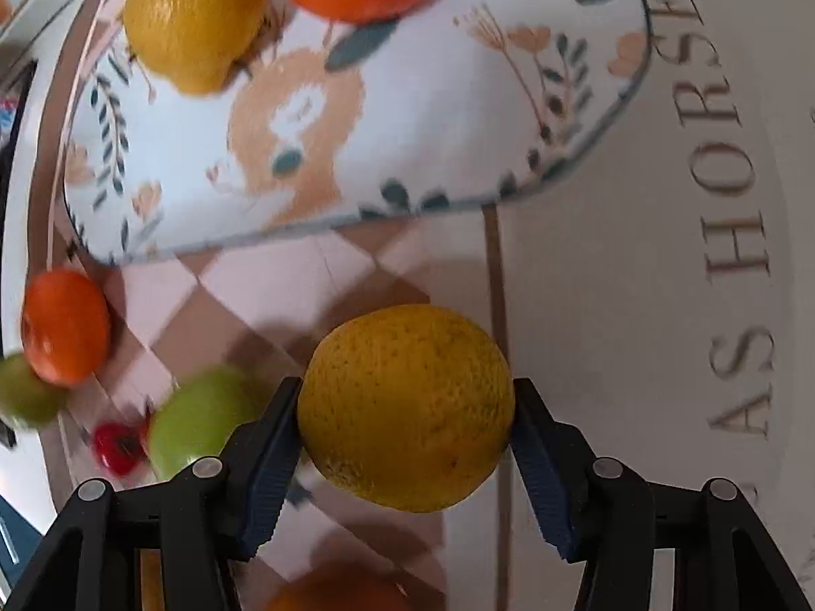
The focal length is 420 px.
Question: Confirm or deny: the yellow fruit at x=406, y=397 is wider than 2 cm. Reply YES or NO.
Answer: YES.

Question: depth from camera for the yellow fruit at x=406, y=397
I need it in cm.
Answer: 8.9

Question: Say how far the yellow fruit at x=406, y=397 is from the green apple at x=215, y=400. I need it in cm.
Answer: 6.5

